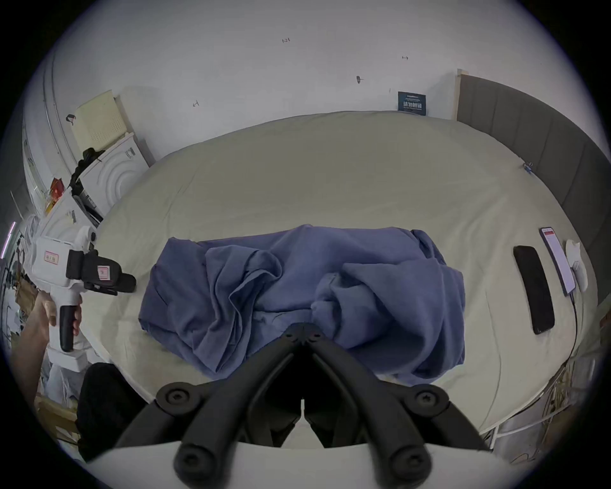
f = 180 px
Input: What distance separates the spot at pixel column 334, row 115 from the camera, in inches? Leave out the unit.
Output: 27.6
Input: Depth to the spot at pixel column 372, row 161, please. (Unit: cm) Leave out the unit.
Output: 34.6
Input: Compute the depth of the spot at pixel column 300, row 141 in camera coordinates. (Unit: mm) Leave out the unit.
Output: 494
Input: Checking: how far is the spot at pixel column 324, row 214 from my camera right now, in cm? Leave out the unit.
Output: 26.5
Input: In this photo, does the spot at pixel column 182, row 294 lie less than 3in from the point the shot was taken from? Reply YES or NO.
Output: NO
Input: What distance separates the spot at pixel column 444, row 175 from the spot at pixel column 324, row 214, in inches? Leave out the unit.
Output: 11.0
